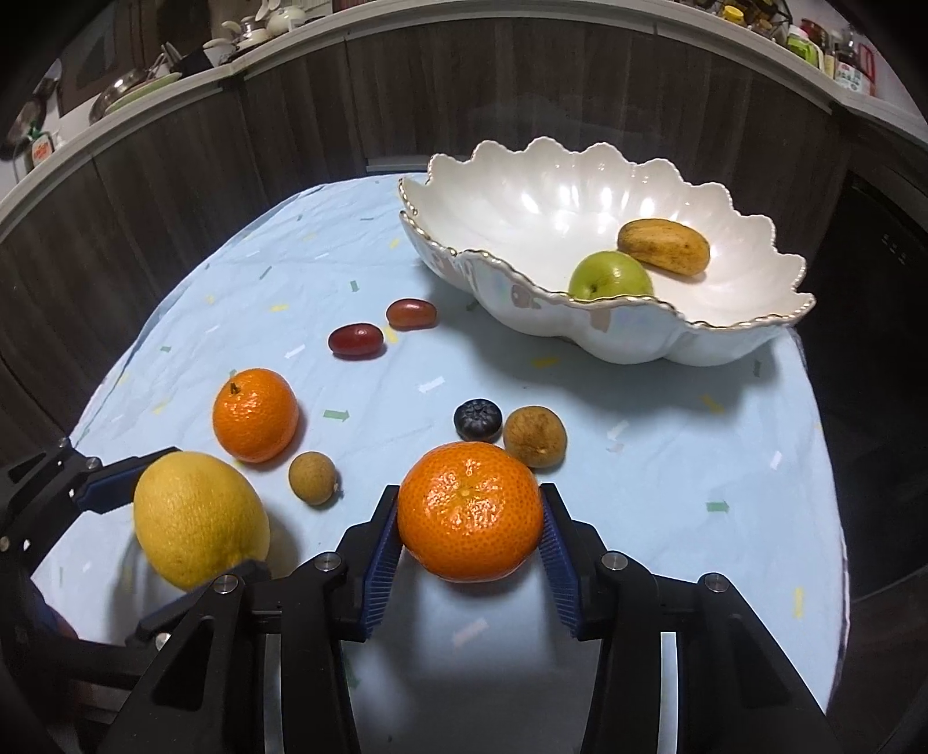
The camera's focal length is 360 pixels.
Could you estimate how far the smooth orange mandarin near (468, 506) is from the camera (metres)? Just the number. 0.094
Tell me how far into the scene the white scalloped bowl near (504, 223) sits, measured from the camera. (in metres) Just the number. 0.275
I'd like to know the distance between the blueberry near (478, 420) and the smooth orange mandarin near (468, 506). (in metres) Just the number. 0.069
